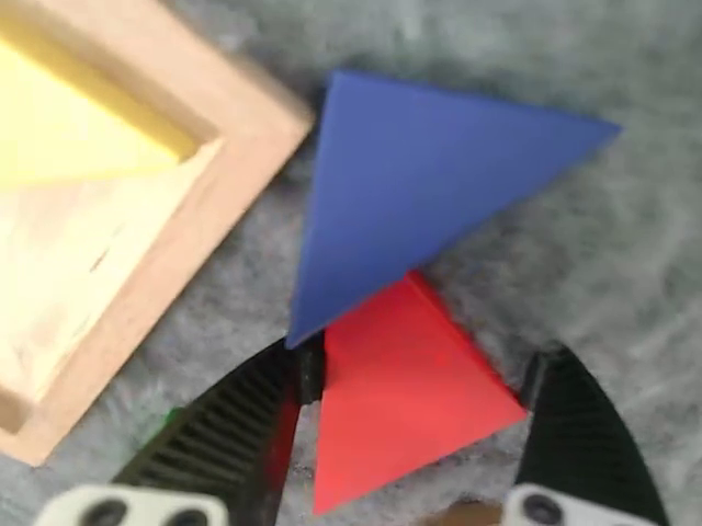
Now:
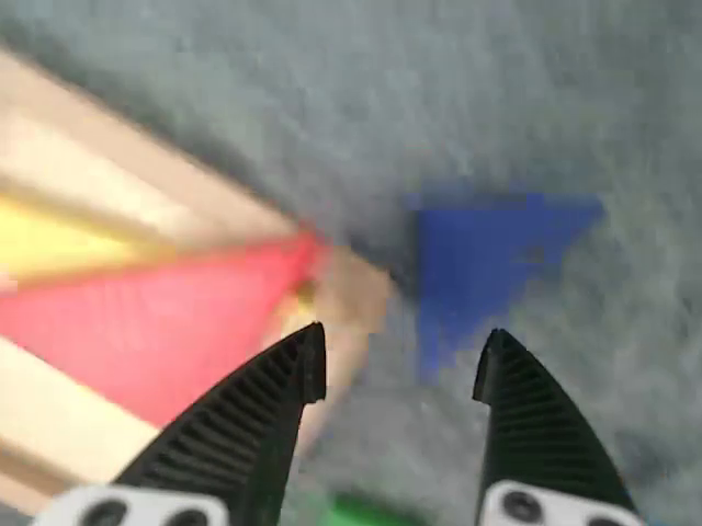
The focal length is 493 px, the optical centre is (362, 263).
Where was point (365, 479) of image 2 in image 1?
hidden
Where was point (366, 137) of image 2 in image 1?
out of view
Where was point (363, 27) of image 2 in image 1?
out of view
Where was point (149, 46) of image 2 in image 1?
out of view
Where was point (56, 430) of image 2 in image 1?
out of view
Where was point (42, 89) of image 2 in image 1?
out of view
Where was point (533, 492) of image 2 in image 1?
on the gripper
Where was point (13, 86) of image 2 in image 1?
out of view
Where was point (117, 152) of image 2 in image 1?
out of view
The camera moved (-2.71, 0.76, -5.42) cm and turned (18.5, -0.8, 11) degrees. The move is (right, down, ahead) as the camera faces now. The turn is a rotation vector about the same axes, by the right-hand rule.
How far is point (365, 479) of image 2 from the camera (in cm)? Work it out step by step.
In image 1: hidden, so can't triangulate
Depth ≈ 16.0 cm
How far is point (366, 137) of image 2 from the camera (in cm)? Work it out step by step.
In image 1: out of view, so can't triangulate
Depth ≈ 13.2 cm
